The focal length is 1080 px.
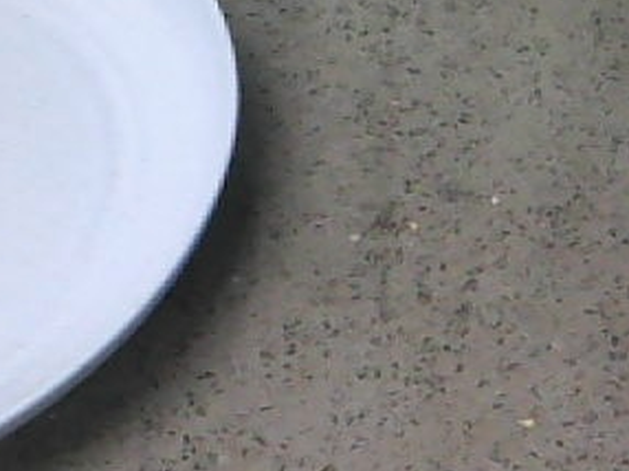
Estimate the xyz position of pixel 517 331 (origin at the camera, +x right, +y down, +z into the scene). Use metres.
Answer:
(0.054, 0.026, 0.285)

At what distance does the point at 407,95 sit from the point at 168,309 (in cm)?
10.0

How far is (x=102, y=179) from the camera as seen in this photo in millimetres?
315

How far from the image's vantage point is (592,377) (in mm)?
275

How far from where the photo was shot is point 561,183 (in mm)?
312

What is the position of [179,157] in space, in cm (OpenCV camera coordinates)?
(-3.6, -2.1, 30.2)

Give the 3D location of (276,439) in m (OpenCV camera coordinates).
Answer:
(-0.009, 0.051, 0.270)

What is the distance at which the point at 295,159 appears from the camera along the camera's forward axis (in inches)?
12.70

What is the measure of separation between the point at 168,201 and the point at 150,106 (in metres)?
0.04

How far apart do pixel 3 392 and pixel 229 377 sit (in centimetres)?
5.3

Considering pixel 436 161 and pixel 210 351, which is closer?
pixel 210 351

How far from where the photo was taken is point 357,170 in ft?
1.05

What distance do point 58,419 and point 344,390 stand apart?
0.232 ft

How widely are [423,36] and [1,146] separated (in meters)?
0.13

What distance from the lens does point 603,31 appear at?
0.35 meters

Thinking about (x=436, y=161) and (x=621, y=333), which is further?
(x=436, y=161)

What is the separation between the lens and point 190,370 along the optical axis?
28.4 centimetres

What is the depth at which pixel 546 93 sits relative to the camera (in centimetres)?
33.3

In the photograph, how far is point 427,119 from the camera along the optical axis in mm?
329

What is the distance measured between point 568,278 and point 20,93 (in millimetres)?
170
